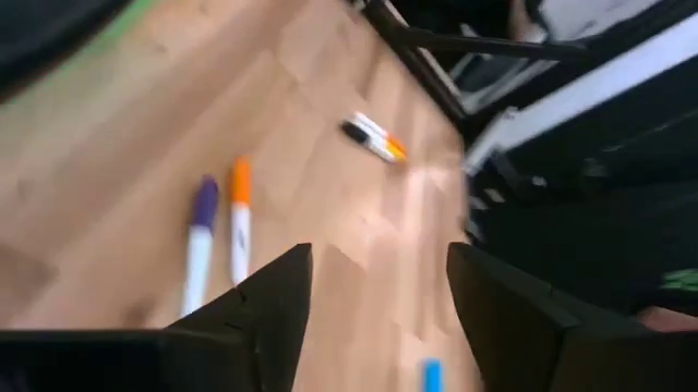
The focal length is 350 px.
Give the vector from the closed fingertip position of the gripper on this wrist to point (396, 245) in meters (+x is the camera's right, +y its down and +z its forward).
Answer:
(0.036, 0.028, 0.254)

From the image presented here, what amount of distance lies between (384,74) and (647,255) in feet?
6.718

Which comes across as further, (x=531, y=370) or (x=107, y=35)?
(x=107, y=35)

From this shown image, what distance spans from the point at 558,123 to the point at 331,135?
305.9 cm

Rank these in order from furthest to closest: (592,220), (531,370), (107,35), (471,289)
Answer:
(592,220)
(107,35)
(471,289)
(531,370)

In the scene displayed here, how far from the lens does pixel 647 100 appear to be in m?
2.325

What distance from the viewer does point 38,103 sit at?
177 millimetres

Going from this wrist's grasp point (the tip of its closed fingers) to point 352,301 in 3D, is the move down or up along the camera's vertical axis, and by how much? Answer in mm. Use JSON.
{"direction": "down", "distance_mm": 63}

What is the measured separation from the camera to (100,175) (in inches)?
7.25

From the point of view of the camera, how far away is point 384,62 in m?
0.559

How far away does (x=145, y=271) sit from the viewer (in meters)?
0.181

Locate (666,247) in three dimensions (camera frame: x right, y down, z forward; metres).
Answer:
(1.625, 0.250, 1.798)

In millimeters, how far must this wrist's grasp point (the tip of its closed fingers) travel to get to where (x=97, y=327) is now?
143

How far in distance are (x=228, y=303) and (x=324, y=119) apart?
313 mm

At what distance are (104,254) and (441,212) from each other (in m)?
0.390

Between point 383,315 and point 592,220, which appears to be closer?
point 383,315

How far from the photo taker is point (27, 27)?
0.185m

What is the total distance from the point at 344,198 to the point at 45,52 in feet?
0.746

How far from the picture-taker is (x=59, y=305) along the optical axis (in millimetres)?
151

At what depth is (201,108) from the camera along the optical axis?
0.827 feet

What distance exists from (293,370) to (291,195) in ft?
0.672

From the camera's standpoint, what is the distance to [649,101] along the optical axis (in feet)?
7.584

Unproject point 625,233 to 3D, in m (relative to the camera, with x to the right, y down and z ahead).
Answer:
(1.548, 0.194, 1.972)

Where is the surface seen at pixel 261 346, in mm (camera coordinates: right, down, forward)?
(-16, 26, 62)

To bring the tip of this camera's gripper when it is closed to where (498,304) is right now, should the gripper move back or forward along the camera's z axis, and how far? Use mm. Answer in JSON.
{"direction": "back", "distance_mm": 32}

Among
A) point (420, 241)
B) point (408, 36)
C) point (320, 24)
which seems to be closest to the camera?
point (420, 241)
